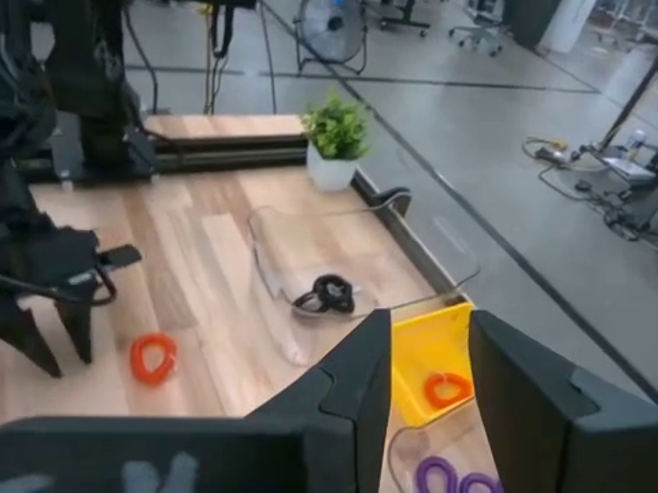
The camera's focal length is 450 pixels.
If the image were mistakenly rotated 180 degrees, which side of centre would the red-orange spring keychain at 150,377 land on, right or left?
Answer: right
Which side of the photo is the red-orange spring keychain at 150,377 not on, left or right?
Answer: right
Which half of the photo would you search to find the red keychain at 448,378, right or left?
Answer: right
